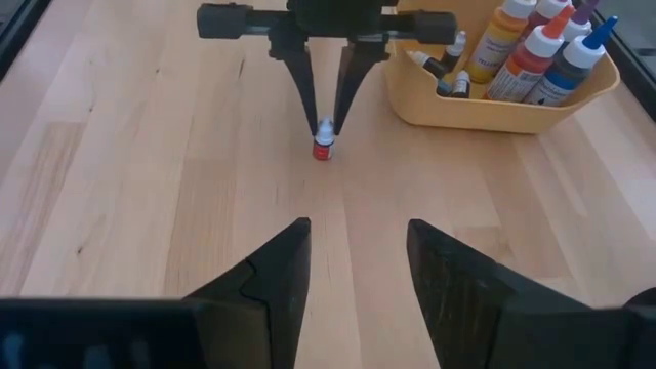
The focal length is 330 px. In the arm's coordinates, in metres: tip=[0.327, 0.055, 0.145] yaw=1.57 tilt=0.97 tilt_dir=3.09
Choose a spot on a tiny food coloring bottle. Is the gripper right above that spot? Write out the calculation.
Tiny food coloring bottle: at (322, 151)
Where the gripper would land: (325, 332)
Offset right in the image ≈ -0.006 m
Offset up in the image ≈ 0.147 m
Image right, in the arm's axes = (cos(yaw), sin(yaw)) = (cos(1.57), sin(1.57)) = (0.001, 1.000)
Image up, in the arm's axes = (-sin(yaw), cos(yaw)) = (-1.000, 0.001)
Move = offset right × image right + offset up × image up = -0.006 × (0.001, 1.000) + 0.147 × (-1.000, 0.001) = (-0.147, -0.006) m
New position = tip + move = (0.327, 0.055) + (-0.147, -0.006) = (0.180, 0.049) m
Length of the move = √((-0.147)² + (-0.006)²) = 0.147 m
Lined up (within 0.02 m)? 0.147 ≥ 0.02, so no
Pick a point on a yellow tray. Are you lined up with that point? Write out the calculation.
Yellow tray: at (492, 111)
Where the gripper would land: (325, 332)
Offset right in the image ≈ 0.149 m
Offset up in the image ≈ 0.184 m
Image right, in the arm's axes = (cos(yaw), sin(yaw)) = (cos(1.57), sin(1.57)) = (0.001, 1.000)
Image up, in the arm's axes = (-sin(yaw), cos(yaw)) = (-1.000, 0.001)
Move = offset right × image right + offset up × image up = 0.149 × (0.001, 1.000) + 0.184 × (-1.000, 0.001) = (-0.184, 0.149) m
New position = tip + move = (0.327, 0.055) + (-0.184, 0.149) = (0.143, 0.204) m
Length of the move = √((-0.184)² + 0.149²) = 0.237 m
Lined up (within 0.02 m)? 0.237 ≥ 0.02, so no
